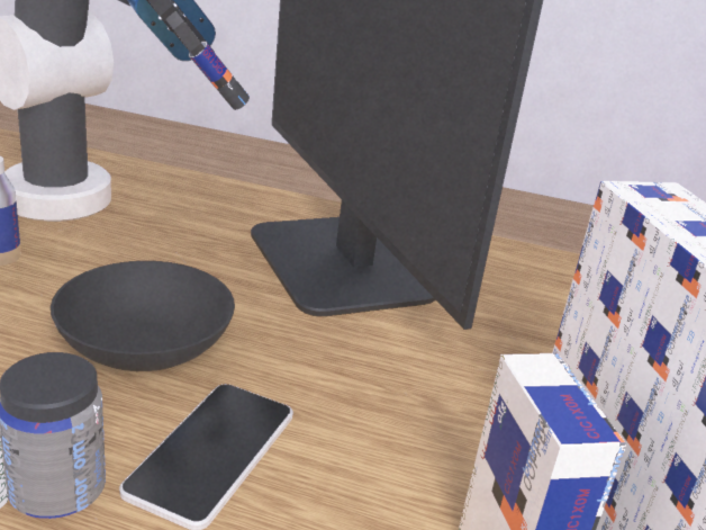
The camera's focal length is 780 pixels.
Quick check: how far is the phone located at (206, 457) from the battery located at (220, 78)?
A. 350mm B. 226mm
=> A. 350mm
depth from camera for the phone located at (206, 457)
A. 297mm B. 609mm
=> B. 609mm
From the surface at (579, 350), how far is the surface at (256, 189)?
A. 1419mm B. 653mm C. 3087mm
=> B. 653mm
Please tell me the depth of the battery located at (220, 78) as seen from the camera.
A. 735mm B. 190mm C. 374mm D. 97mm
=> A. 735mm
Please determine how far apart the jar located at (52, 434) and the surface at (677, 201) are.
A. 242mm B. 76mm C. 432mm D. 136mm
=> C. 432mm
